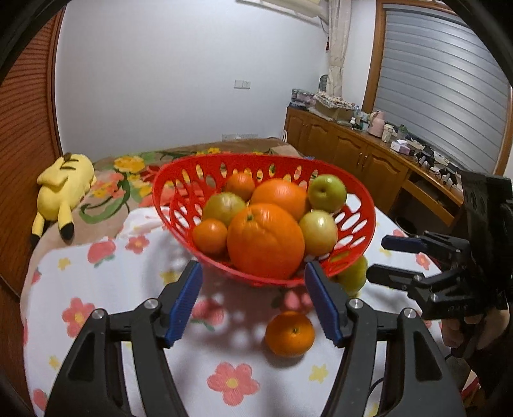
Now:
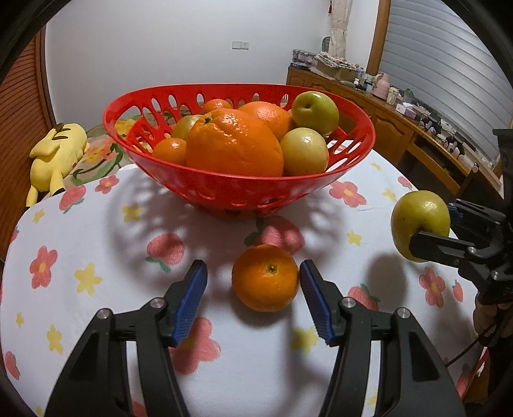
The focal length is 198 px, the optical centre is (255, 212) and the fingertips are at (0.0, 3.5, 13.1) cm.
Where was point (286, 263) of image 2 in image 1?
[305, 325]
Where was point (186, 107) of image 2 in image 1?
[211, 177]
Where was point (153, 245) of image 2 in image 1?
[196, 308]
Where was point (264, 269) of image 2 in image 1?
[289, 331]
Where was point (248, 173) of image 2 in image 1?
[281, 263]
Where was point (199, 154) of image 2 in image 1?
[244, 248]
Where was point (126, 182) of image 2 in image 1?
[158, 245]
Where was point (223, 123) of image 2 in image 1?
[263, 222]
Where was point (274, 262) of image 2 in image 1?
[296, 325]
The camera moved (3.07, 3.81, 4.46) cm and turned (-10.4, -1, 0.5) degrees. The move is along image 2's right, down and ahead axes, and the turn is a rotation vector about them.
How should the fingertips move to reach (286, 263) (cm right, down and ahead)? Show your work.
In image 1: (305, 325)
Lens distortion: too large to triangulate
Estimated depth ~ 11.7 cm
Right of the camera = (x - centre x) * depth / focal length = (286 - 255) * 11.7 / 198 = 1.8 cm
Down from the camera = (y - centre y) * depth / focal length = (263 - 212) * 11.7 / 198 = 3.0 cm
Offset = (right, down, depth) - fingertips = (1.8, 3.0, 11.7) - (0.0, 3.5, 13.1) = (1.8, -0.5, -1.4) cm
Between the fingers? yes
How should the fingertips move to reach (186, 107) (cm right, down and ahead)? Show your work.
In image 1: (211, 177)
Lens distortion: too large to triangulate
Estimated depth ~ 22.6 cm
Right of the camera ~ -9.3 cm
Down from the camera ~ -14.1 cm
Offset = (right, down, depth) - fingertips = (-9.3, -14.1, 22.6) - (0.0, 3.5, 13.1) = (-9.3, -17.6, 9.5) cm
Between the fingers? no
